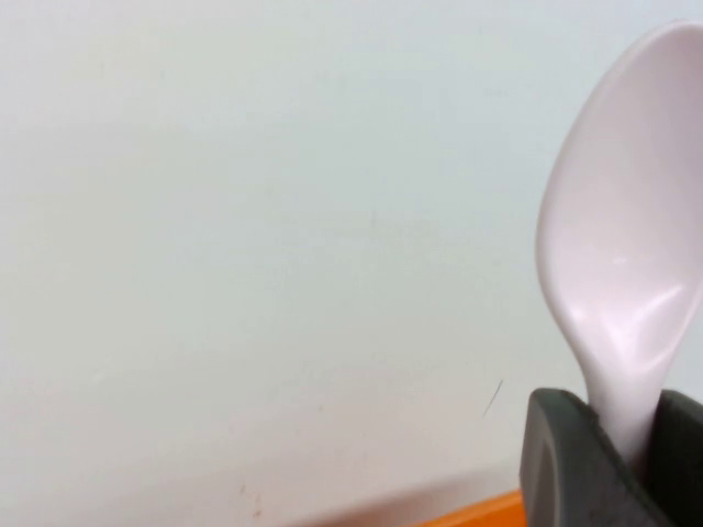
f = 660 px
[request] Checking: how far is the surface at (603, 176) from my camera right now? [cm]
[reply] 11.1
[request] What's the depth of the surface at (390, 302) in this frame? [cm]
[reply] 35.5
[request] How far would I have to move to get from the surface at (338, 499) to the surface at (408, 355) in a straight line? [cm]
[reply] 9.5
[request] How far back from the lens is the surface at (510, 365)? [cm]
[reply] 41.8
